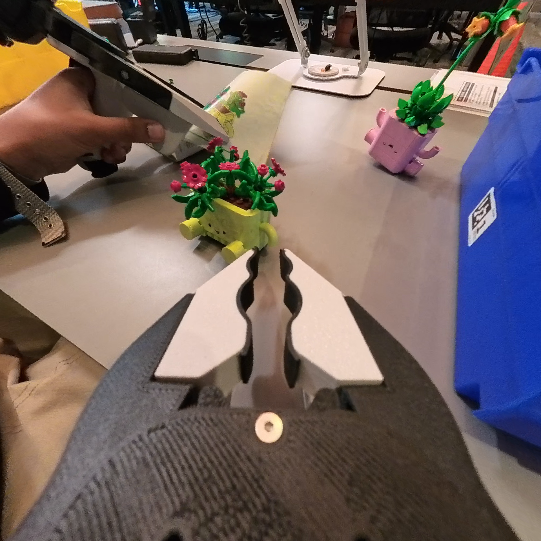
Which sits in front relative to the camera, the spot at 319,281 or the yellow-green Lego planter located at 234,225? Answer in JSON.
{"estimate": "spot at 319,281"}
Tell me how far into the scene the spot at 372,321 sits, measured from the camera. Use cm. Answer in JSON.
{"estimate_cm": 8.2}
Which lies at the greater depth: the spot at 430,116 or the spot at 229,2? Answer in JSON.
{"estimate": "spot at 229,2"}
